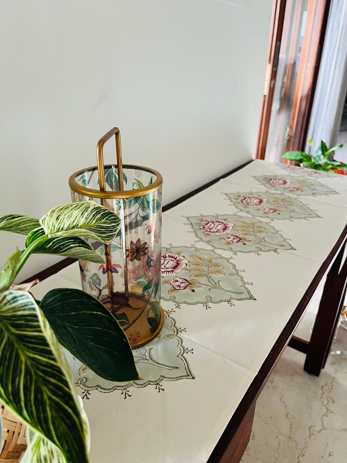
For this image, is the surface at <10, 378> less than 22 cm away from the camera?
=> no
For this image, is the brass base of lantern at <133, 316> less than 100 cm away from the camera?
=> yes
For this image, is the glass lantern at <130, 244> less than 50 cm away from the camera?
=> no
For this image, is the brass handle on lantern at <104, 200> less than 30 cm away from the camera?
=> no
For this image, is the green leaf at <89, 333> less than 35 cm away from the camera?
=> no
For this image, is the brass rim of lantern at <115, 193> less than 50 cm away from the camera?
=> no
